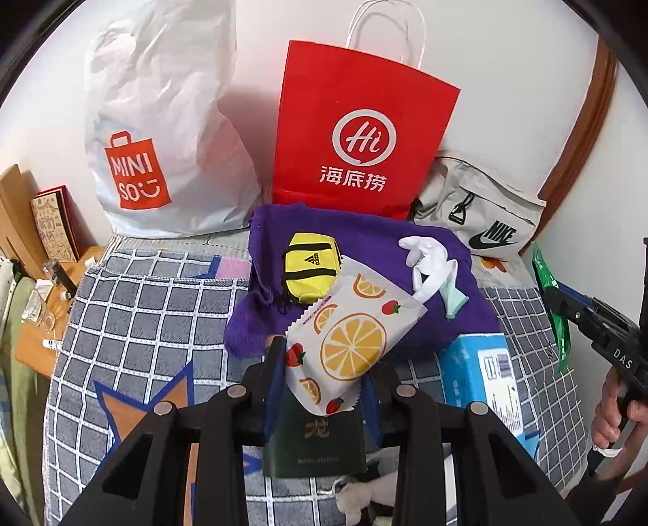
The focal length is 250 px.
| point column 175, row 146 depth value (cm) | 18.9 |
| depth at the bed @ column 134, row 308 (cm) | 24.2 |
| point column 331, row 301 compared to point column 320, row 175, nearer | point column 331, row 301 |
| dist point column 209, row 421 to the bed @ column 134, row 308 (cm) | 26.9 |
| point column 125, row 412 depth (cm) | 17.0 |
| point column 319, row 207 depth (cm) | 37.4 |
| nearest pick (point column 436, row 177, point column 209, row 421) | point column 209, row 421 |
| dist point column 320, row 175 to point column 436, row 177 (cm) | 21.0 |
